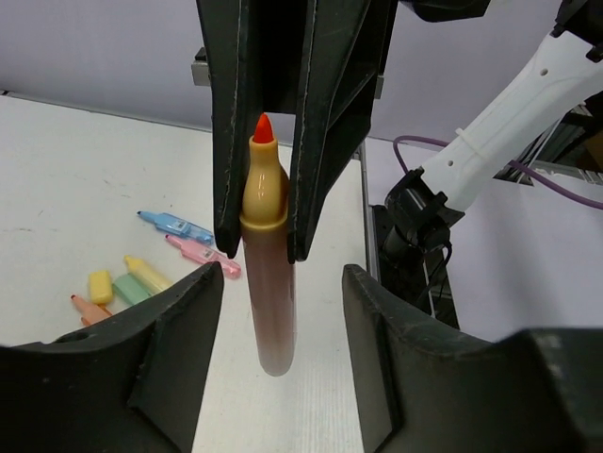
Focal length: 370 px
would 40 cm of forward travel leave the gripper short of the slim pink marker
Answer: No
Relative to the gripper, how far over to the left or right is the slim pink marker? No need to be exact. Tell me briefly.
Answer: Just about 13 cm left.
from the fingertips, is the orange highlighter @ column 270, row 274 under 2 cm away
Answer: No
